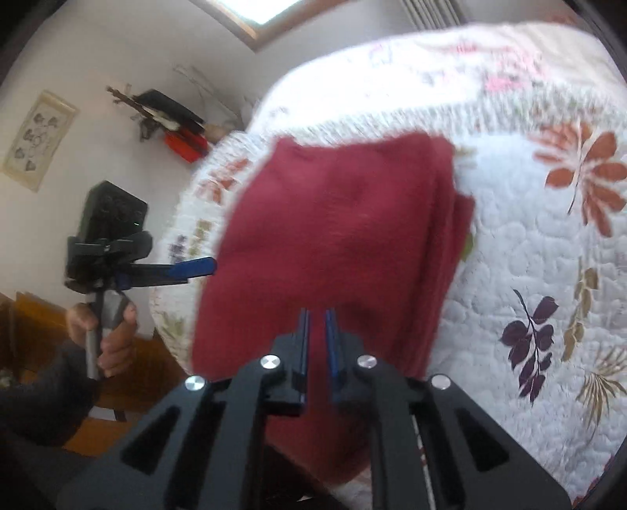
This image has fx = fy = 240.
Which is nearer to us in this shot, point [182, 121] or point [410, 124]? Going with point [410, 124].
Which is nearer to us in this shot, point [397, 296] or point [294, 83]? Going with point [397, 296].
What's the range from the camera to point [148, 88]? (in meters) Around 1.50 m.
